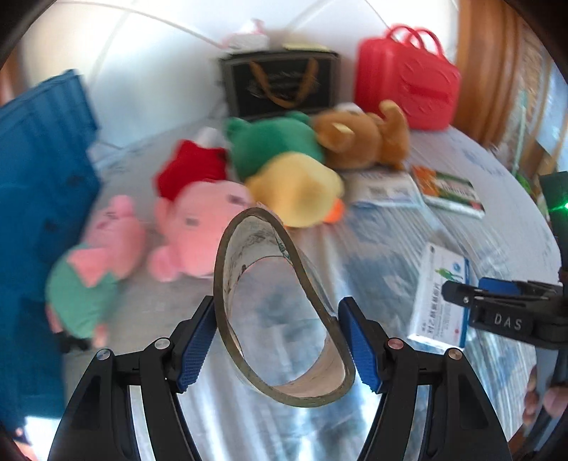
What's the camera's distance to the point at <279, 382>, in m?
Around 0.168 m.

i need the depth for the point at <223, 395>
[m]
Around 0.161 m.

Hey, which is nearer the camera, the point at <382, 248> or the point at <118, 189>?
The point at <382, 248>.

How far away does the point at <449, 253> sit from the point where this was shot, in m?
Around 0.221 m.

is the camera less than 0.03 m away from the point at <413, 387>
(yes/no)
No.

